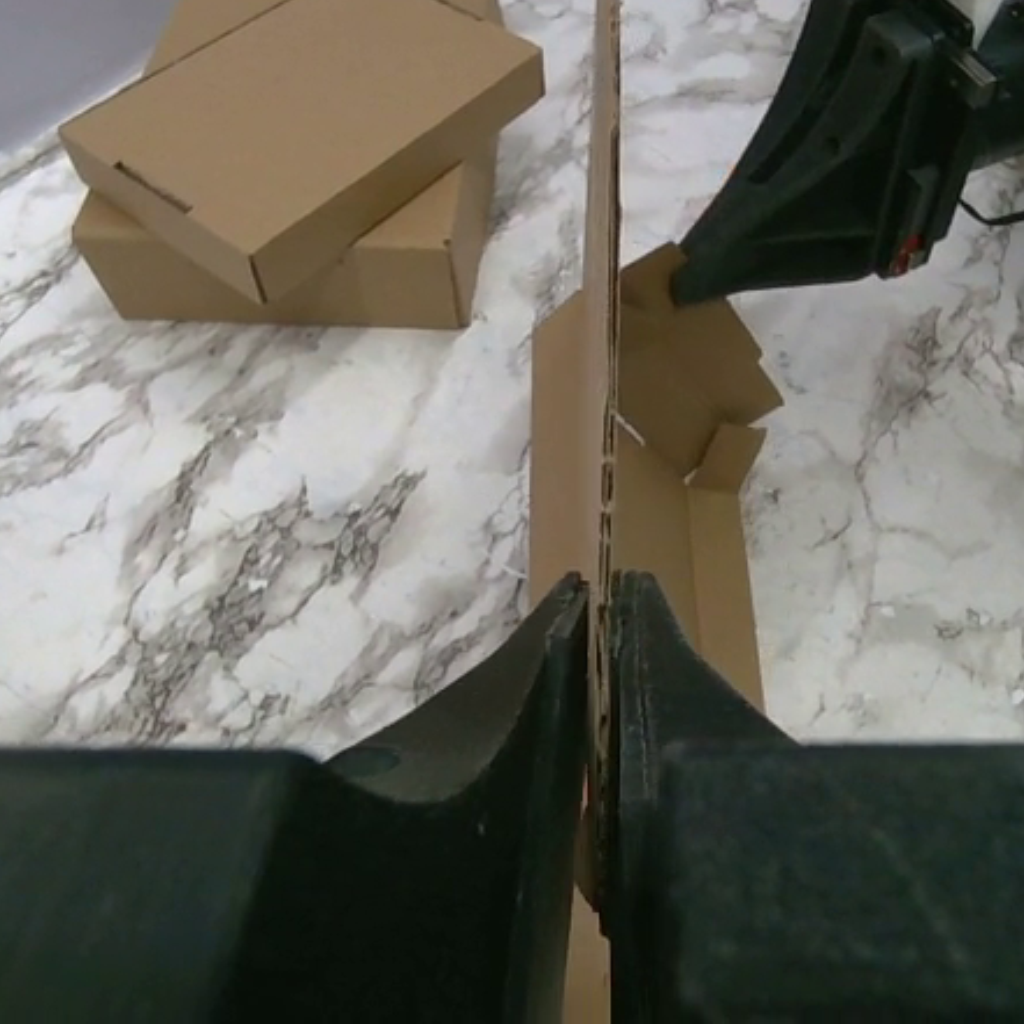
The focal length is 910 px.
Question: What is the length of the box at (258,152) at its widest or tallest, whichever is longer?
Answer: 20.8 centimeters

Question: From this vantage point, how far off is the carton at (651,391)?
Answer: 39.4 centimeters

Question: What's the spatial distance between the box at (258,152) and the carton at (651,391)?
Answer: 21.9 centimeters

